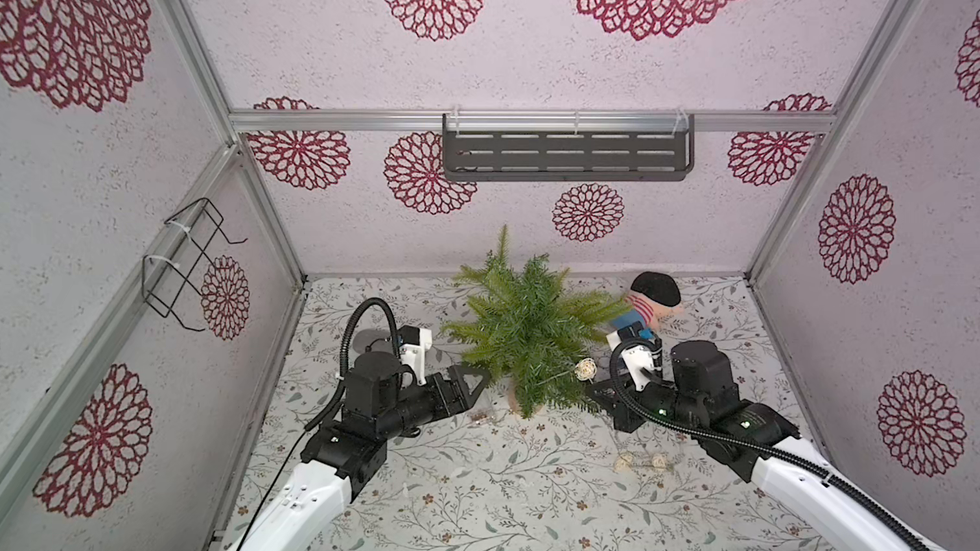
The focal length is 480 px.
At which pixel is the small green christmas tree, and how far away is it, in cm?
(530, 330), 76.9 cm
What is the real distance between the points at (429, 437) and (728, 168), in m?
0.86
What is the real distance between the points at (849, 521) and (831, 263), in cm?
72.1
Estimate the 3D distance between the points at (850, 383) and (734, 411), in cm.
51.7
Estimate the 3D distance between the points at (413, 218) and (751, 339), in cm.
84.2
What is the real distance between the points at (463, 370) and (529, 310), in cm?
14.8
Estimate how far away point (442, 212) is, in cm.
114.1
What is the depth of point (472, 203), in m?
1.12
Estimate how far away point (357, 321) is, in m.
0.60
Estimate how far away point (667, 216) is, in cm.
115.9
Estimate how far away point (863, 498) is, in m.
0.47
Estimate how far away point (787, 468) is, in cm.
50.9
